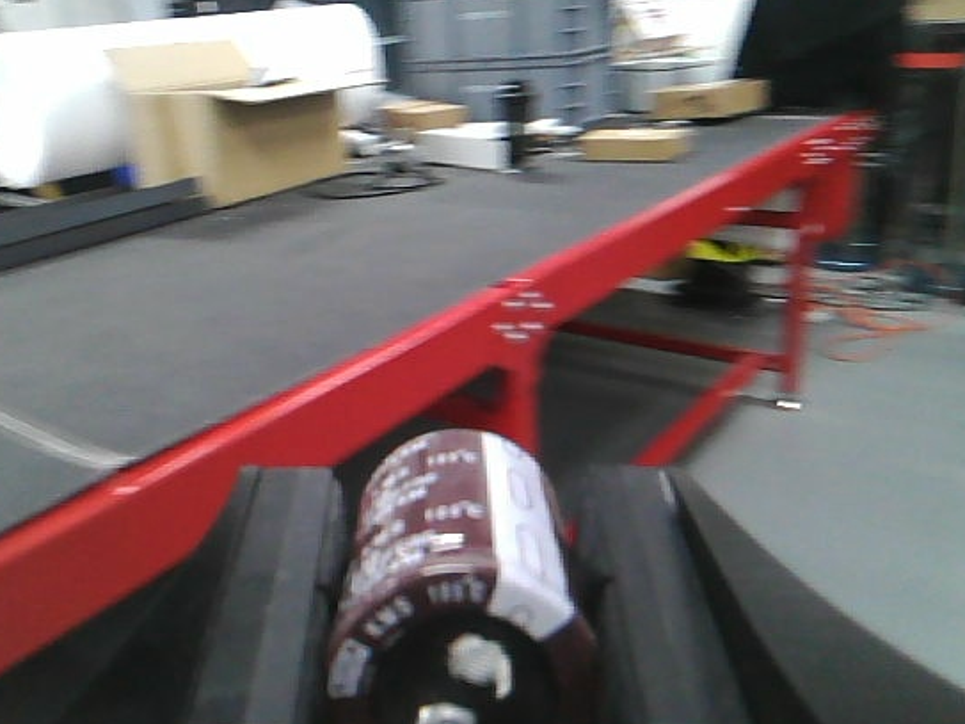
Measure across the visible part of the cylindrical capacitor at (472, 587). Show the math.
Actual size: about 2.6 cm
Edges: (342, 587), (573, 587)
Size in pixels = 573 - 342 = 231 px
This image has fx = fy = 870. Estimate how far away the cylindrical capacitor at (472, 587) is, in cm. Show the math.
Distance from the camera = focal length * actual size / size in pixels = 870 * 2.6 / 231 = 9.8 cm
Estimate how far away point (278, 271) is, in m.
1.146
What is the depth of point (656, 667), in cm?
8.1
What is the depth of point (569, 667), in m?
0.092
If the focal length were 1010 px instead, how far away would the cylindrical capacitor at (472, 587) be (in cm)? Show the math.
Distance from the camera = focal length * actual size / size in pixels = 1010 * 2.6 / 231 = 11.4 cm
